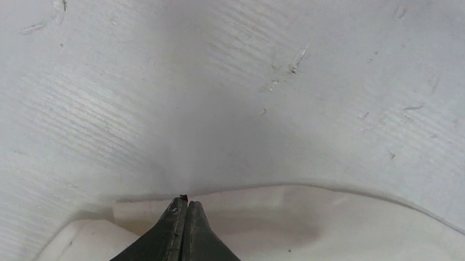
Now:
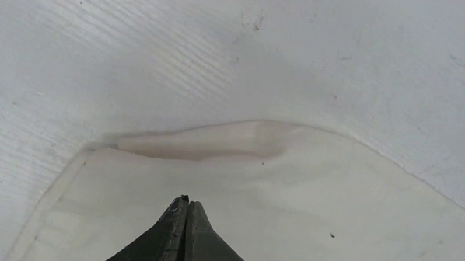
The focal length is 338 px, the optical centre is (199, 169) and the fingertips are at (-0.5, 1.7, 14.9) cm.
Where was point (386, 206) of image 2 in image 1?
out of view
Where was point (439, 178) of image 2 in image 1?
out of view
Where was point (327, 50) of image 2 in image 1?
[389, 98]
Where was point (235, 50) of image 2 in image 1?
[262, 99]
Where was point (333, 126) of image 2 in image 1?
[388, 191]
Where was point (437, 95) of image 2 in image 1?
out of view
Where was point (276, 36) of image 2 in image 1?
[318, 82]
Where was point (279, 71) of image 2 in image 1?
[320, 125]
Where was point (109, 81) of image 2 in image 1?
[102, 137]
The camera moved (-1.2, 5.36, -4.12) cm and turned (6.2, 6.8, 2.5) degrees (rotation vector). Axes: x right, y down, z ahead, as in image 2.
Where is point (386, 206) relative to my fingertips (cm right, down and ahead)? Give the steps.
In image 1: out of view, so can't triangulate
Estimated depth ≈ 24.3 cm
Right of the camera ≈ 13.6 cm
Down from the camera ≈ 2.7 cm
From the fingertips = (right, down, depth) - fingertips = (13.6, 2.7, 24.3) - (-0.5, 1.7, 14.9) = (14.1, 1.0, 9.4) cm
Between the fingers? no
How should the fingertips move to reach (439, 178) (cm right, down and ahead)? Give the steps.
In image 1: out of view, so can't triangulate
Estimated depth ≈ 24.4 cm
Right of the camera ≈ 17.6 cm
Down from the camera ≈ 0.6 cm
From the fingertips = (right, down, depth) - fingertips = (17.6, 0.6, 24.4) - (-0.5, 1.7, 14.9) = (18.1, -1.1, 9.5) cm
Between the fingers? no
